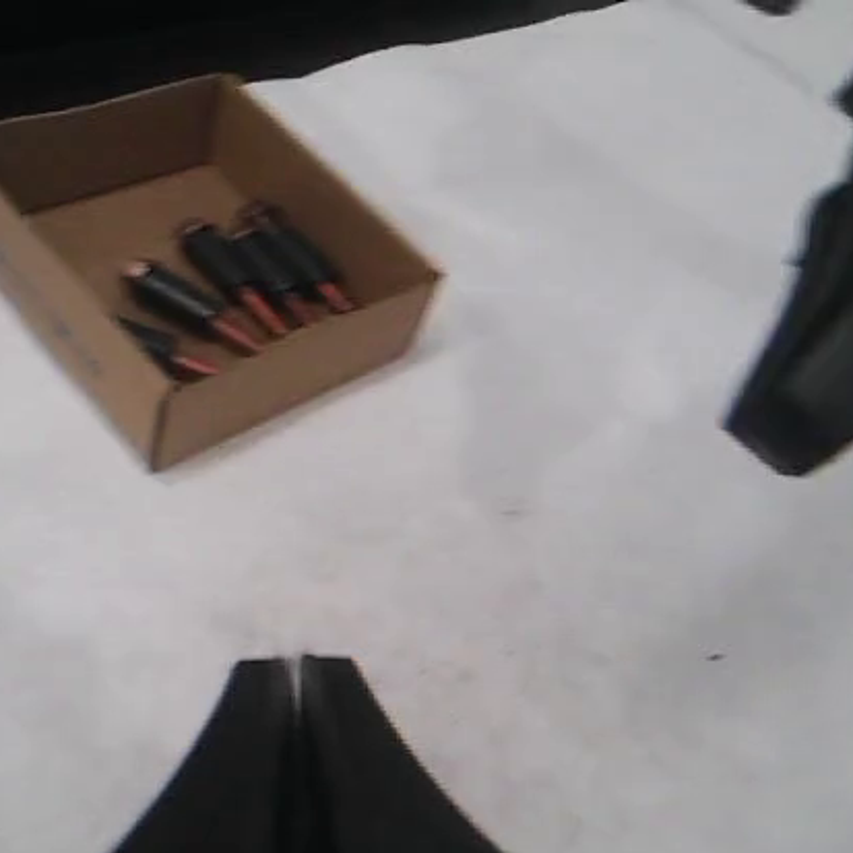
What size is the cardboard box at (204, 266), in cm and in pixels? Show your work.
Actual span ~ 16.0 cm
Opposite edges: (71, 111), (315, 394)
Span in the image = sqrt((315 - 71)**2 + (394 - 111)**2) = 374 px
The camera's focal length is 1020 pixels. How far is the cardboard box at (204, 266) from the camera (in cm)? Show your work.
Depth = focal length * actual span / span in the image = 1020 * 16.0 / 374 = 43.6 cm
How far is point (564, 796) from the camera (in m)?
0.346
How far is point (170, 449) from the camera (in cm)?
38.1
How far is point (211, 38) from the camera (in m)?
0.603
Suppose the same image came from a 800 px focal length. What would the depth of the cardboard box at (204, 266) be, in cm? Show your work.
Depth = focal length * actual span / span in the image = 800 * 16.0 / 374 = 34.2 cm
